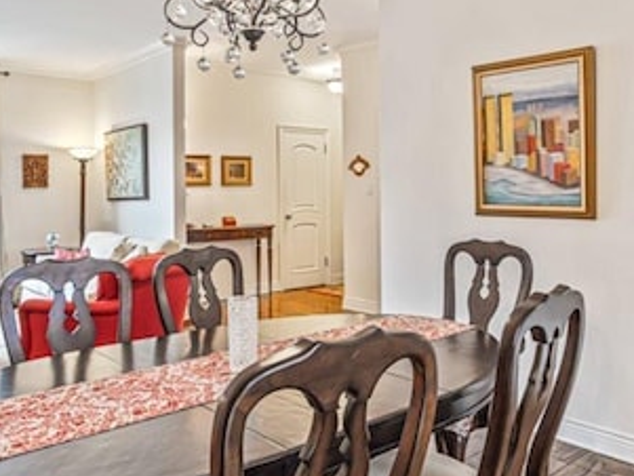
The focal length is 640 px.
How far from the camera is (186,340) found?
2.33 metres

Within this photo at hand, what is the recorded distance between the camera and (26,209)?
722 cm

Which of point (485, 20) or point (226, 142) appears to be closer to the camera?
point (485, 20)

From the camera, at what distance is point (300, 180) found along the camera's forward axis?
25.6 ft

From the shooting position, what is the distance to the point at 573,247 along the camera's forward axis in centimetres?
301

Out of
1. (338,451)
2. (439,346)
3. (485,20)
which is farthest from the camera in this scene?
(485,20)

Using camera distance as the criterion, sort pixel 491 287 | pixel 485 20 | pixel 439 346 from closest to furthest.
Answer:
pixel 439 346, pixel 491 287, pixel 485 20

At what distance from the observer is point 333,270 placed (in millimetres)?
8199

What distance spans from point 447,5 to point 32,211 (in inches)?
218

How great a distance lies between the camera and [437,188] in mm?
3607

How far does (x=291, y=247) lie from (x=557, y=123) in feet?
16.3

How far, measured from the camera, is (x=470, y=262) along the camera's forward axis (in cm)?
351

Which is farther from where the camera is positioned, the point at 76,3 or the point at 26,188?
the point at 26,188

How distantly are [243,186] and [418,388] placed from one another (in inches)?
248

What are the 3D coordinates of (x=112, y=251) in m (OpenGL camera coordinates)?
(-1.84, -0.11, -5.85)

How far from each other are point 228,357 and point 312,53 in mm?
4908

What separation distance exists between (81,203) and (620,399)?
6.35m

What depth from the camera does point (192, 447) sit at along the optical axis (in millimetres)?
1391

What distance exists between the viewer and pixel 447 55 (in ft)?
11.4

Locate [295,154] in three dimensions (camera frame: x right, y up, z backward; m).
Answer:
(-0.25, 1.03, -7.73)

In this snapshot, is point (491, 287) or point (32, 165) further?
point (32, 165)

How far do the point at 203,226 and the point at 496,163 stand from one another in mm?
4279

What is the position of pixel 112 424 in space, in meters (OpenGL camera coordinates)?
(-0.47, -0.42, -1.53)
